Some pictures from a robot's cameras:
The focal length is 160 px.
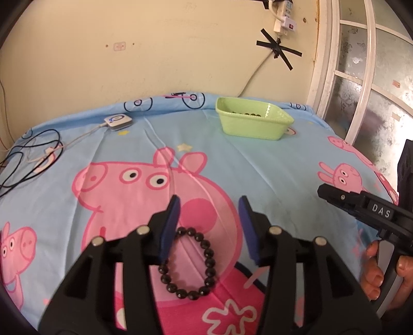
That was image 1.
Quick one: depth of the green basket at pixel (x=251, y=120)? Roughly 30.0cm.
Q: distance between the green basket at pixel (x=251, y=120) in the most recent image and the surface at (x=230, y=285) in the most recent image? Estimated: 27.9cm.
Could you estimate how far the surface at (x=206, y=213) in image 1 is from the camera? 17.3cm, roughly.
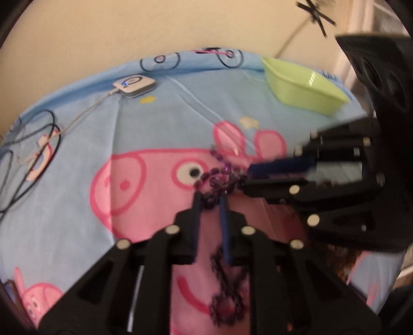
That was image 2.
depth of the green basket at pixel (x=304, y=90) 20.3cm from the camera.
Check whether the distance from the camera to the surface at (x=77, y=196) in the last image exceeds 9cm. yes
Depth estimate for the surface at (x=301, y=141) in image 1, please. Somewhere near 34.7cm.
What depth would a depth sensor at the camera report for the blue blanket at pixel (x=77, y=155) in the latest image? The blue blanket at pixel (x=77, y=155) in the latest image sits about 14.9cm away.
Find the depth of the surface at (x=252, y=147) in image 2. Approximately 17.0cm.
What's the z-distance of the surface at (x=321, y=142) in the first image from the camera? Roughly 35.5cm from the viewpoint.
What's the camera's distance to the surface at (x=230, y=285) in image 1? 10.8cm.
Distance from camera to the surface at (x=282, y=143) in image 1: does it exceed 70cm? no
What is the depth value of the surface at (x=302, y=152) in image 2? The camera is 11.5cm from the surface at (x=302, y=152) in image 2.
